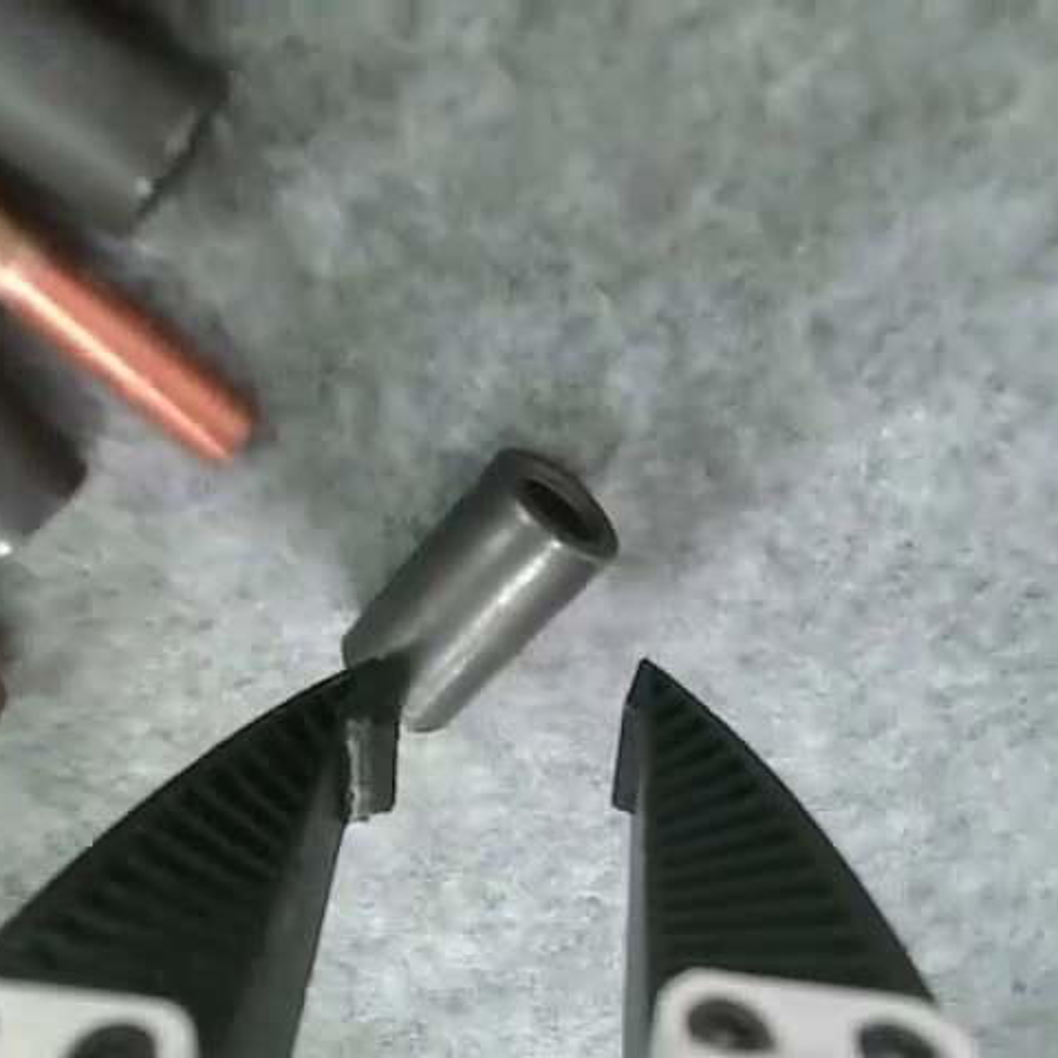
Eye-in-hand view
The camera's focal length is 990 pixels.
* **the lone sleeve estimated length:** 30 mm
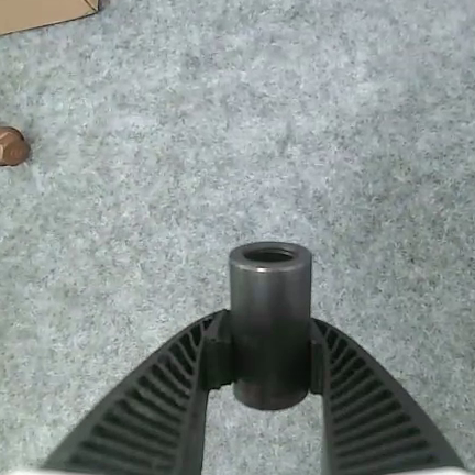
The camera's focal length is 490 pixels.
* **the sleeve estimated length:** 42 mm
